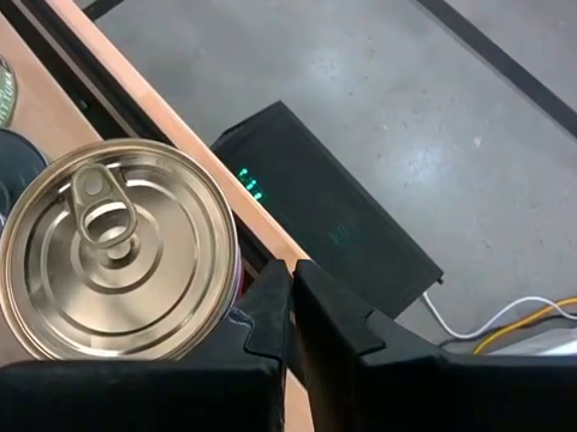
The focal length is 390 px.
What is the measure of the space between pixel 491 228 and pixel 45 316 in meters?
1.129

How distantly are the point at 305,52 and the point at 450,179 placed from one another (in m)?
0.551

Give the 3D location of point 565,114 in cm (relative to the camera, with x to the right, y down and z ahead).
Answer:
(78.1, -28.7, 115.4)

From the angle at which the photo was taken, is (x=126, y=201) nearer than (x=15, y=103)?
Yes

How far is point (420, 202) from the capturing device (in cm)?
107.5

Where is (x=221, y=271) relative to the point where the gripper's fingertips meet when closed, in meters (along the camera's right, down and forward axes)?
(-0.024, 0.000, 0.016)

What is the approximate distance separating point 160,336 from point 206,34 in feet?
4.030

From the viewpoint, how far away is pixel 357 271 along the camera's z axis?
63.6cm

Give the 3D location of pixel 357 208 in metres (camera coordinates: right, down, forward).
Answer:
(0.113, -0.013, 0.661)

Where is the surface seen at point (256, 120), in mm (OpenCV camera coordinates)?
(-58, -170, 697)

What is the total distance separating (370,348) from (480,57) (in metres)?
1.347

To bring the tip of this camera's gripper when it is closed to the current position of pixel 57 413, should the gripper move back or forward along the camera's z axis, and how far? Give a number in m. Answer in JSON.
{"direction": "back", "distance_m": 0.076}

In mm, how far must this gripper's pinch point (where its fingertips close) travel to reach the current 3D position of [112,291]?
62

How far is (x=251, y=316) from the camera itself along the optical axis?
0.072 meters

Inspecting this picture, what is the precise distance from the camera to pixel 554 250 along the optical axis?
3.489 ft

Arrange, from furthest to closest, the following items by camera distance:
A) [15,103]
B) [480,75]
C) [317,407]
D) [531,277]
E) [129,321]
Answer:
[480,75]
[531,277]
[15,103]
[129,321]
[317,407]

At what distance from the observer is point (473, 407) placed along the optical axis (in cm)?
3.7

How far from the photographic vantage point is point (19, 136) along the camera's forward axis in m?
0.177

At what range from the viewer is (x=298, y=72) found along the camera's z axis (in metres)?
1.148

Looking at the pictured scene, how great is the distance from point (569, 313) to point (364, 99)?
2.497 ft

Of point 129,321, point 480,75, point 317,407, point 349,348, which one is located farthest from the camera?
point 480,75

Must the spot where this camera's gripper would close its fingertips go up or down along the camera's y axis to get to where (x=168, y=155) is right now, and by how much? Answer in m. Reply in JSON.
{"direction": "up", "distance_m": 0.038}

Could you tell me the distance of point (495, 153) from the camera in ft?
3.657

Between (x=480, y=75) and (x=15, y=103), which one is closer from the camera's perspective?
(x=15, y=103)

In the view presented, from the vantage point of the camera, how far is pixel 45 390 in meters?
0.033

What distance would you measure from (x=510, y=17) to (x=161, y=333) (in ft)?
4.841

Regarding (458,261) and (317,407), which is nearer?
(317,407)
